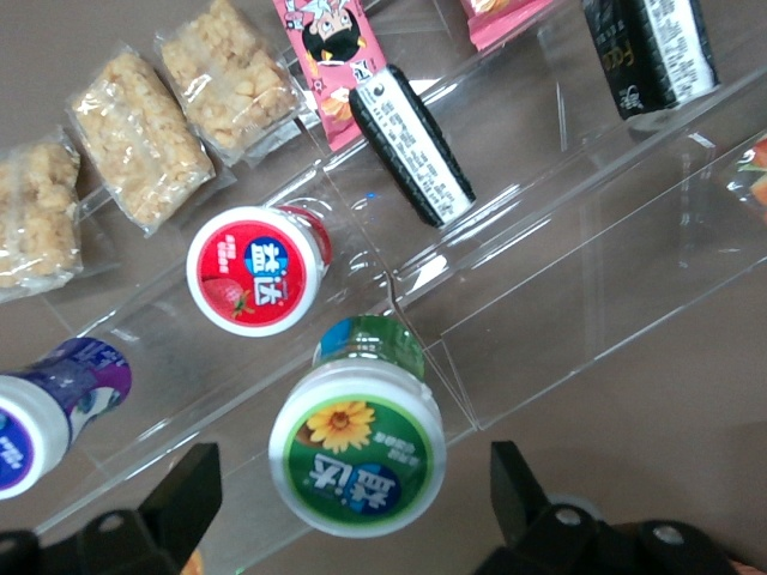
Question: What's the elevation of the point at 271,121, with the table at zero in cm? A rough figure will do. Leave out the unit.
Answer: 5

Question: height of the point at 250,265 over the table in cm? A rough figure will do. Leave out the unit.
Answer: 17

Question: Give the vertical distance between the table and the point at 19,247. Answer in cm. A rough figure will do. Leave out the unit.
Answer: 6

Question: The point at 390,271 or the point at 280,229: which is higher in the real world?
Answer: point at 280,229

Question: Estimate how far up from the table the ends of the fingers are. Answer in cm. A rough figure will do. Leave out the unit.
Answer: 22

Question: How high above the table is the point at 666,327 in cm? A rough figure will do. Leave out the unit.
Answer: 0

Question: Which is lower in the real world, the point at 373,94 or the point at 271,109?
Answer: point at 271,109

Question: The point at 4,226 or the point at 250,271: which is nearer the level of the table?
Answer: point at 4,226

